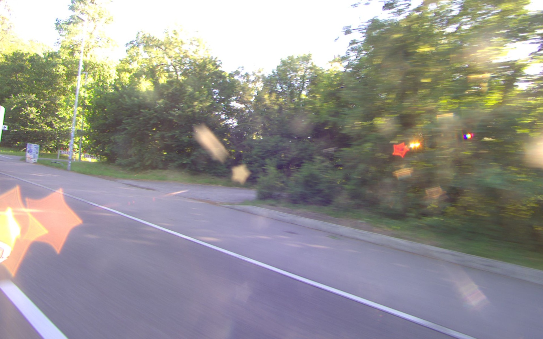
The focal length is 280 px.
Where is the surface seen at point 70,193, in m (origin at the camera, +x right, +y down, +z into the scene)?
(-6.98, 0.56, 9.64)

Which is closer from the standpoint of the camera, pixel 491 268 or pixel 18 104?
pixel 491 268

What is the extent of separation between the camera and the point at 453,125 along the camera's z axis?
21.8 feet

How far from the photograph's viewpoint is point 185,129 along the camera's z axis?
22.0m

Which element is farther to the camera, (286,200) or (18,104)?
(18,104)

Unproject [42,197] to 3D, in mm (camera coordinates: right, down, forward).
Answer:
(-6808, 590, 8244)

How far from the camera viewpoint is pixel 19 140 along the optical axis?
35.8 m

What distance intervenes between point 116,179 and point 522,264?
1973 cm

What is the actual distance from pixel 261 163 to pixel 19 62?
46.5m

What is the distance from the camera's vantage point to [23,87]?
41.9 m

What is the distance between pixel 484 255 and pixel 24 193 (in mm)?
13148

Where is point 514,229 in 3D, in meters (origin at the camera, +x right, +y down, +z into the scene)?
(6.91, 1.45, 8.00)

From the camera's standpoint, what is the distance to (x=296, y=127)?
73.9 ft

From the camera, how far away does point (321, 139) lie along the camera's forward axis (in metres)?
21.4

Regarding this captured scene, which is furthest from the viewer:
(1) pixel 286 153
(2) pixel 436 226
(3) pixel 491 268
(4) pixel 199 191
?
(1) pixel 286 153

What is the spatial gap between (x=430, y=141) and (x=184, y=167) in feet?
59.8

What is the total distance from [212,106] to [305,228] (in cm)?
1643

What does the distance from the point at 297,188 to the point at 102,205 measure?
272 inches

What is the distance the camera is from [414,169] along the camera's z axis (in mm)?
11100

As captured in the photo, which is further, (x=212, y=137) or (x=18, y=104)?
(x=18, y=104)

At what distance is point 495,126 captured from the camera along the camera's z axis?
7068 mm

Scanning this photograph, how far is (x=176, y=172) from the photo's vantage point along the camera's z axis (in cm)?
2146

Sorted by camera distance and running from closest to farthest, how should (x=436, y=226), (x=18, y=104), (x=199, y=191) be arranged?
1. (x=436, y=226)
2. (x=199, y=191)
3. (x=18, y=104)
